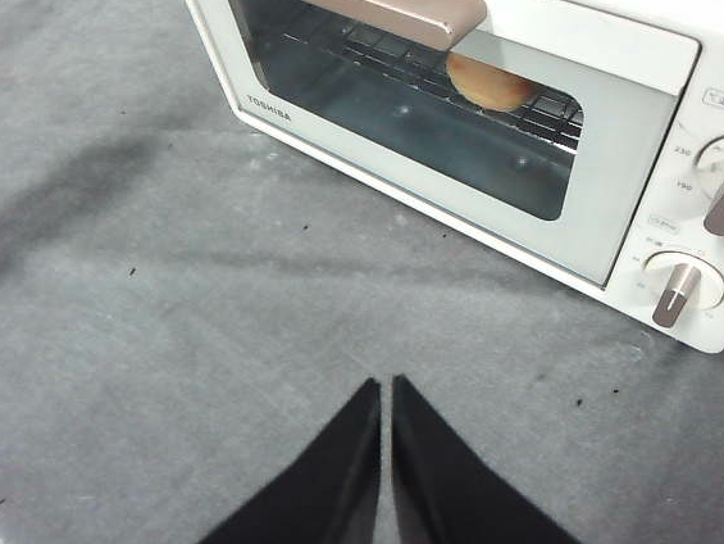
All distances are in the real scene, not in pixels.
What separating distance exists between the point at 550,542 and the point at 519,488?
0.259m

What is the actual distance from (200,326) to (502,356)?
194 mm

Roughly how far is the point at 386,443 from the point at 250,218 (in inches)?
7.60

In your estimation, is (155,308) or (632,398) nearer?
(632,398)

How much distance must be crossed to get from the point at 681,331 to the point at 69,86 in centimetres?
53.3

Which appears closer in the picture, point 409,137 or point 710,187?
point 710,187

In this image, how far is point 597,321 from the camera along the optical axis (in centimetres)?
34.8

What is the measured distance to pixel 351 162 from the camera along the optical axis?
0.400m

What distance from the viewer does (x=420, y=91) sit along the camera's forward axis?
0.429 meters

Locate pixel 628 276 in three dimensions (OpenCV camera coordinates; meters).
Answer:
(0.136, 0.002, 0.292)

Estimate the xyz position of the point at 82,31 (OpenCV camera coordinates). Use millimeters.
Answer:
(-277, -239, 581)

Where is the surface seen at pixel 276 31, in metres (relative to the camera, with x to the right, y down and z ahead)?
(-0.060, -0.167, 0.401)

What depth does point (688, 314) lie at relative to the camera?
0.935ft

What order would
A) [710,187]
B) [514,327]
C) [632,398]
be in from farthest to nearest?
[514,327] → [632,398] → [710,187]

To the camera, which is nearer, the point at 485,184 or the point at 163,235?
the point at 485,184

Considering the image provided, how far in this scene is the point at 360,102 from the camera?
1.440 feet

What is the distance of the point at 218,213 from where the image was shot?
0.433m

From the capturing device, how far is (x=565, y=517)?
294mm

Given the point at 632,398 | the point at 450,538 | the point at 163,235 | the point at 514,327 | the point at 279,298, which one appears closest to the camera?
the point at 450,538

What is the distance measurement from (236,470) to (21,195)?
11.67 inches

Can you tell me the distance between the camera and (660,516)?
28.9 centimetres

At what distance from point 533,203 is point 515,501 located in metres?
0.248

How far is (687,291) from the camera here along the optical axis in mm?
254
